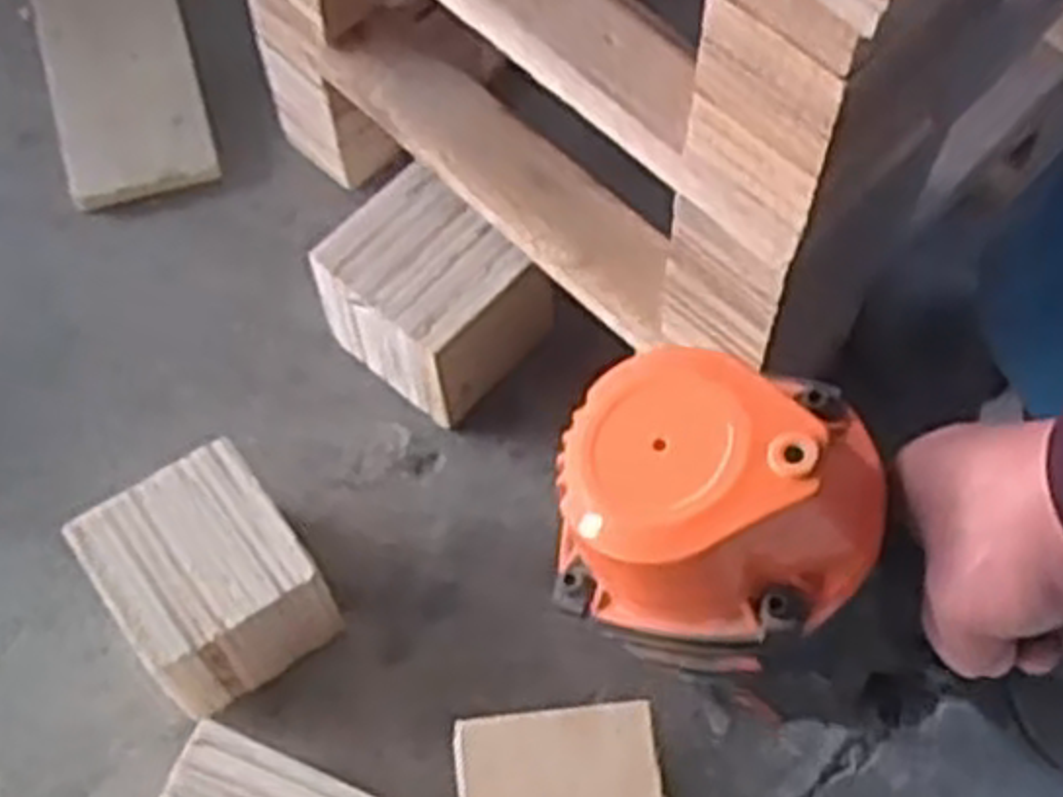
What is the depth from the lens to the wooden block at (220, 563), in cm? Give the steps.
Edge pixels: (145, 478), (273, 682)
Real span across the line of sight ≈ 12.3 cm
Apparent span = √((273 − 145)² + (682 − 478)²) = 241 px
Focal length ≈ 1400 px
Depth = focal length × real span ÷ apparent span = 1400 × 12.3 ÷ 241 = 71.5 cm
